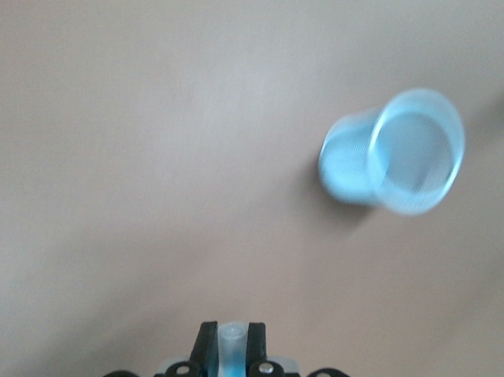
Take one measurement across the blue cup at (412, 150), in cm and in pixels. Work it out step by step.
Actual size ≈ 13.1 cm
Opposite edges: (327, 133), (461, 161)
Size in the image = √((461 − 327)² + (161 − 133)²) = 137 px
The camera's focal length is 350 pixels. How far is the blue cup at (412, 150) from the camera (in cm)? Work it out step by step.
Depth = focal length × actual size ÷ size in the image = 350 × 13.1 ÷ 137 = 33.5 cm
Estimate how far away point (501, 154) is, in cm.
42.0
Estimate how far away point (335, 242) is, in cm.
37.6
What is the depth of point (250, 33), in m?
0.34
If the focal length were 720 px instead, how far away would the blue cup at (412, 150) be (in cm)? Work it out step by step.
Depth = focal length × actual size ÷ size in the image = 720 × 13.1 ÷ 137 = 68.8 cm
